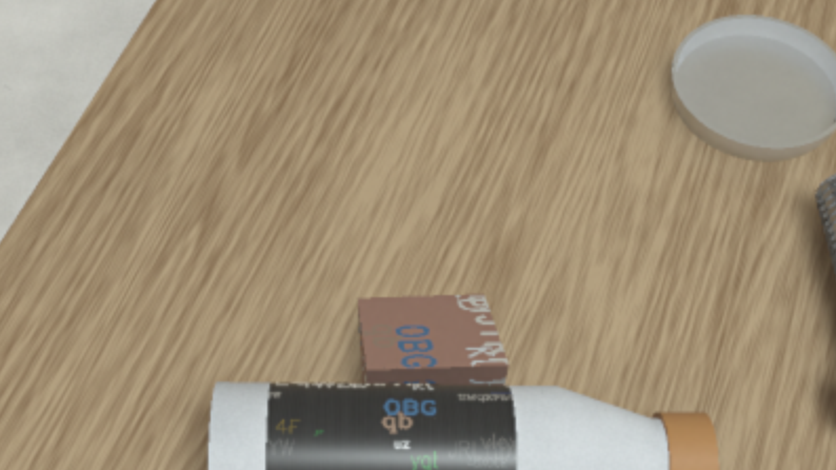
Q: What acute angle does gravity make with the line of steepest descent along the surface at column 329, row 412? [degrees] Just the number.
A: 79
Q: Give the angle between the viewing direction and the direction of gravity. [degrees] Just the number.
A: 37
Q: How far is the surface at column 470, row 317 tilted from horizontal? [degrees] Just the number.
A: 33
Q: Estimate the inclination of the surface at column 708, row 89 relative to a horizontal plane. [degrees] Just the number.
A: 0
